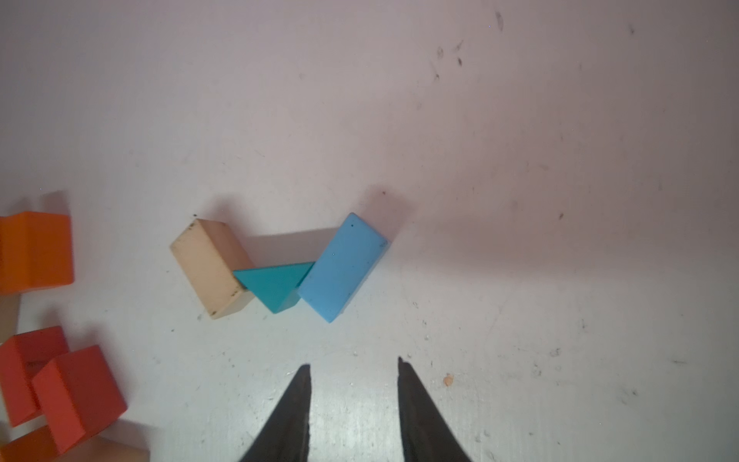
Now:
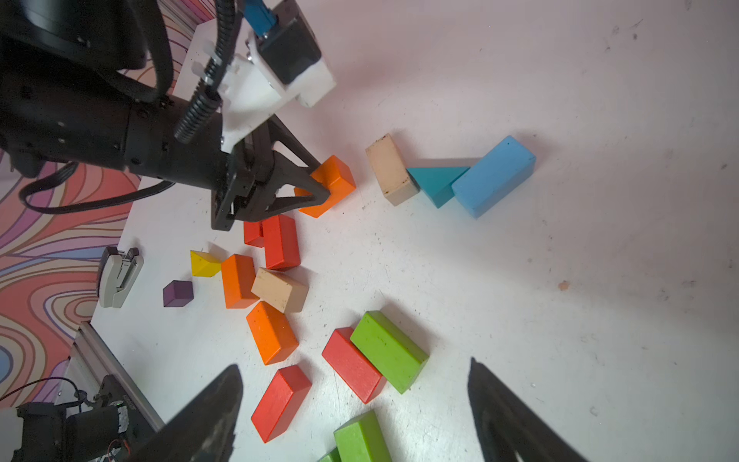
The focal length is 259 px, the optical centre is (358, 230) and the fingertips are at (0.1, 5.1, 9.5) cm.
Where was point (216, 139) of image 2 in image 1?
out of view
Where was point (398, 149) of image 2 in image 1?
[215, 243]
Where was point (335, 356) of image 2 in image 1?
out of view
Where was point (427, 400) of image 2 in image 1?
out of view
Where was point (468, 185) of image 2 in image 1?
[317, 290]
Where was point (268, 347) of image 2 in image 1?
out of view
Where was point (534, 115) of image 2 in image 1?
[379, 166]
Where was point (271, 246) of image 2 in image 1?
[60, 417]
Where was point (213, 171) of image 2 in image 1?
out of view
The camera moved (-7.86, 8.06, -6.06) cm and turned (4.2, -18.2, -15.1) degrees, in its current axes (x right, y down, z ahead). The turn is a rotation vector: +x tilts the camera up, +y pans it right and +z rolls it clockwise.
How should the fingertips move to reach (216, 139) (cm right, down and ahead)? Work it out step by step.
Same point in image 1: out of view, so can't triangulate
Depth by eye ≈ 20.0 cm
Right of the camera ≈ -11.0 cm
Down from the camera ≈ -6.6 cm
From the fingertips = (right, down, depth) - fingertips = (-11.0, -6.6, 20.0) - (0.1, 5.1, 9.5) = (-11.1, -11.7, 10.5) cm
If I closed now, would that point be between the fingertips? no
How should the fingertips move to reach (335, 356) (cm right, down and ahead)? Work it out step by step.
Same point in image 1: out of view, so can't triangulate
Depth by eye ≈ 24.4 cm
Right of the camera ≈ -2.2 cm
Down from the camera ≈ 11.0 cm
From the fingertips = (right, down, depth) - fingertips = (-2.2, 11.0, 24.4) - (0.1, 5.1, 9.5) = (-2.3, 5.9, 14.9) cm
If I closed now, would that point be between the fingertips? no
